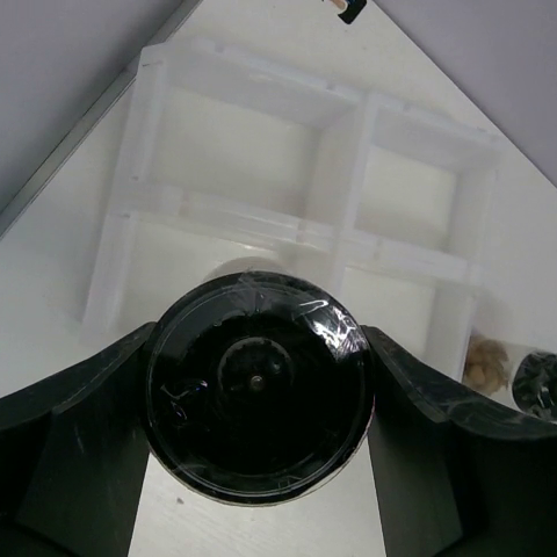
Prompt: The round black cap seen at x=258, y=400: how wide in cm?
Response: 5.9 centimeters or so.

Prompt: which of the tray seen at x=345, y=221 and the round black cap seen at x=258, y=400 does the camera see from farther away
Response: The tray is further away.

